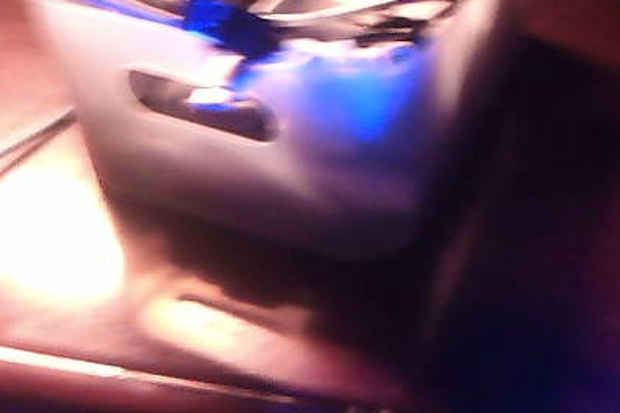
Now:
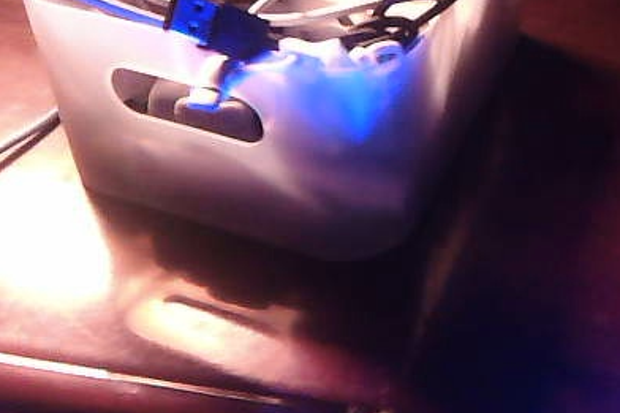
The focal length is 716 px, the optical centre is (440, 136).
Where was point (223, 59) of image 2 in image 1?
[239, 58]
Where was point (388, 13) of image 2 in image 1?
[400, 14]
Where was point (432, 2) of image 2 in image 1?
[445, 3]
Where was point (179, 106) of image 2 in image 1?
[191, 105]
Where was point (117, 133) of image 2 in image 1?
[130, 132]
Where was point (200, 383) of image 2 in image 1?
[211, 381]
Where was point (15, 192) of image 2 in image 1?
[27, 190]
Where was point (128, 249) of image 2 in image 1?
[141, 247]
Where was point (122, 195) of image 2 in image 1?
[135, 194]
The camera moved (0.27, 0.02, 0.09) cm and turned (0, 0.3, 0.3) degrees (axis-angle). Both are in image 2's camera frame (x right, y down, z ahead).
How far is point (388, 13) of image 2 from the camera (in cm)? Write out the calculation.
Match in image 1: (400, 14)
Lens distortion: small
With the camera's turn undone = (400, 14) rotated by (0, -0.3, -0.3) degrees = (396, 14)
Parallax in x = 396 − 388 = 8 px, too small to triangulate
Depth by eye ≈ 24.2 cm
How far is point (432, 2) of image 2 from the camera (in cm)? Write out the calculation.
Match in image 1: (445, 3)
Lens distortion: small
With the camera's turn undone = (445, 3) rotated by (0, -0.3, -0.3) degrees = (441, 3)
Parallax in x = 441 − 432 = 9 px, too small to triangulate
Depth by eye ≈ 25.8 cm
